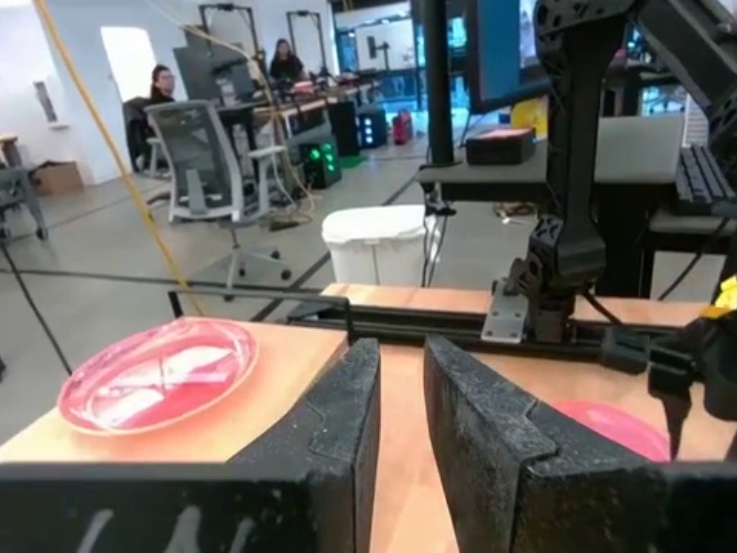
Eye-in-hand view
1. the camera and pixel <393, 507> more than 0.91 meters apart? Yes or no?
No.
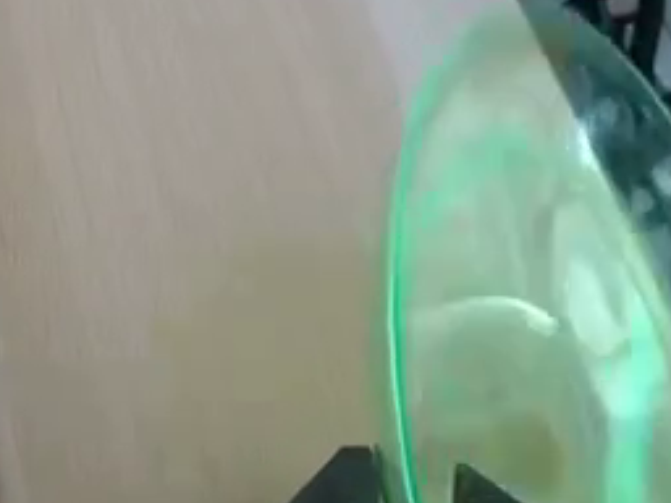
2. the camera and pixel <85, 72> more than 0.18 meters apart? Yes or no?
No.
